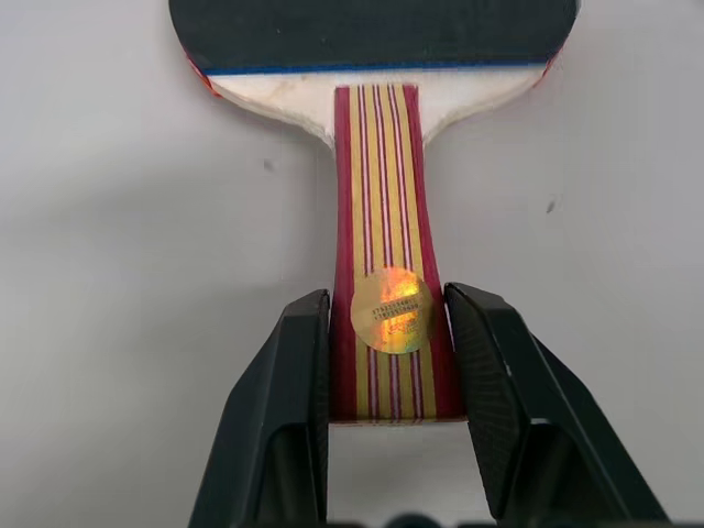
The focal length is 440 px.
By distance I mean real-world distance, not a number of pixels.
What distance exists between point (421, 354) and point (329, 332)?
1.9cm

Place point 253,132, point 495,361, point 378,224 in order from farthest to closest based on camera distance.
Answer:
point 253,132 > point 378,224 > point 495,361

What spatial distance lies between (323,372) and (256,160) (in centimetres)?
8.8

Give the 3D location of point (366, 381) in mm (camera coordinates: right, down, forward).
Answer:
(4, 23, 84)

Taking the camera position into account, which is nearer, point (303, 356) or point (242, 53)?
point (303, 356)

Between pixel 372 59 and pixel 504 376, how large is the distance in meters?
0.101

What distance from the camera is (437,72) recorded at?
0.418 feet

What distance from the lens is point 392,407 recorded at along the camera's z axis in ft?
0.268

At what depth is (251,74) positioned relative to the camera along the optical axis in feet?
0.421

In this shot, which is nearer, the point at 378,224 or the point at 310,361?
the point at 310,361

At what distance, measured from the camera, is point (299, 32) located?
0.431 feet

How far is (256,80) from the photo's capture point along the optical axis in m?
0.128

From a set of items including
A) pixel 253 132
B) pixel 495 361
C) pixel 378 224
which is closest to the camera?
pixel 495 361

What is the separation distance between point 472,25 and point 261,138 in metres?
0.074

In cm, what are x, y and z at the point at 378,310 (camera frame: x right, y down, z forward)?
(0.7, 1.0, 8.8)

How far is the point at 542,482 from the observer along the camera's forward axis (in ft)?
0.206

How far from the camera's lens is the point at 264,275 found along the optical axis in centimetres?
12.7

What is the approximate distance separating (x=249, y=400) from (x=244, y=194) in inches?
3.32

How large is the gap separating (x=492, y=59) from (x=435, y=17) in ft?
0.072

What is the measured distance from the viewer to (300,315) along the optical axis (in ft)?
0.247

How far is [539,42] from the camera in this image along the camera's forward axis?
0.131 m

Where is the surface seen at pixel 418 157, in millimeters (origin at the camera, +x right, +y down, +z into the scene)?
(18, -26, 108)

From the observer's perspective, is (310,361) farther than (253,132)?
No
